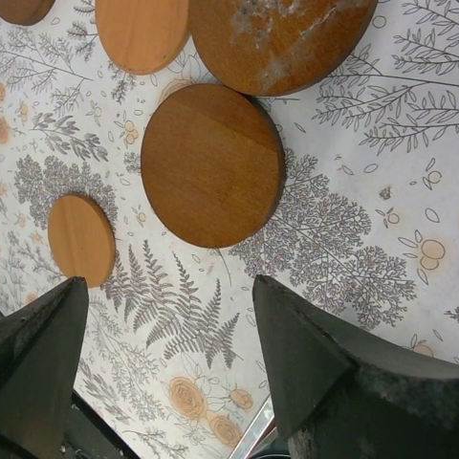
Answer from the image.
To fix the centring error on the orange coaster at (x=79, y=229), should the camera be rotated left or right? left
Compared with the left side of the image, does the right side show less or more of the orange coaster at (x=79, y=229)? less
